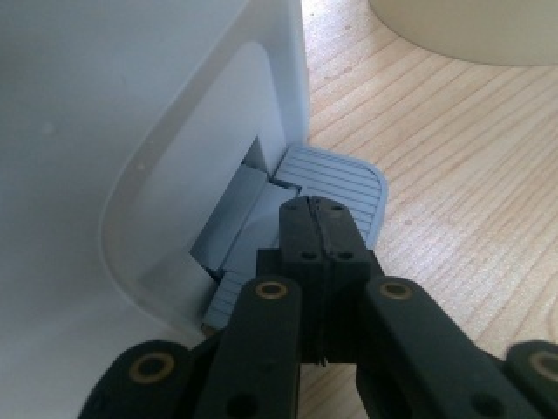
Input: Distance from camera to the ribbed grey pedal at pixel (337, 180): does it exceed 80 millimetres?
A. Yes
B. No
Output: A. Yes
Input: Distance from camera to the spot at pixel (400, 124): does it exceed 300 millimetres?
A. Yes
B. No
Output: B. No
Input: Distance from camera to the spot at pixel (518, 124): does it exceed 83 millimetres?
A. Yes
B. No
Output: A. Yes
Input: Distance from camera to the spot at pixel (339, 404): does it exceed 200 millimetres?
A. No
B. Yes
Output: A. No
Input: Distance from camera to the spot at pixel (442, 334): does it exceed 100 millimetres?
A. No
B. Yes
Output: A. No
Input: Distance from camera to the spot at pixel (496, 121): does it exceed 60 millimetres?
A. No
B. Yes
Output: B. Yes
